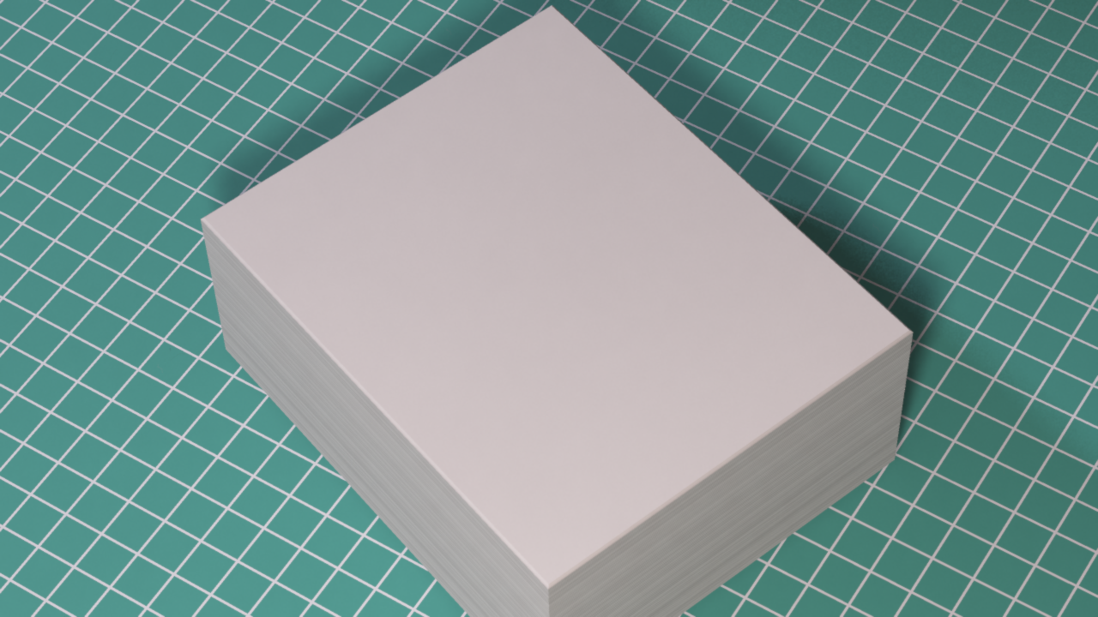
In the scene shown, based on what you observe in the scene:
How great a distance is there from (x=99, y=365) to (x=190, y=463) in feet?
0.158

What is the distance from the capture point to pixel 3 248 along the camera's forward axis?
35.41 inches

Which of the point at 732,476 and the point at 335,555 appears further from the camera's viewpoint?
the point at 335,555

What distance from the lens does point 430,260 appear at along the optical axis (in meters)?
0.808

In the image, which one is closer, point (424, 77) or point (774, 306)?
point (774, 306)

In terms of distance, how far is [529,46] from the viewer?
856 millimetres

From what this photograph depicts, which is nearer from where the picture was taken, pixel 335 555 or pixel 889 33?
pixel 335 555

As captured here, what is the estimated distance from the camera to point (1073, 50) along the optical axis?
3.084 ft

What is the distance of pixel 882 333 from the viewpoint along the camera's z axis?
31.08 inches

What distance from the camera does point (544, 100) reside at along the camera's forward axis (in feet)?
2.767

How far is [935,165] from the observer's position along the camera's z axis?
91.2cm

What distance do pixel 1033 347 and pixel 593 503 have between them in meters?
0.181

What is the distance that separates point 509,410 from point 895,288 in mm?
164

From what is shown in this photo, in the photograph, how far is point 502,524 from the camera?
0.754 meters

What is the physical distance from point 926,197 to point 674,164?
4.51 inches

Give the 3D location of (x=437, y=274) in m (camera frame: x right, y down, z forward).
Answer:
(-0.032, -0.010, 0.805)

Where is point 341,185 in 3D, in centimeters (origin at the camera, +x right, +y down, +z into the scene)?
(-6.1, -3.6, 82.5)
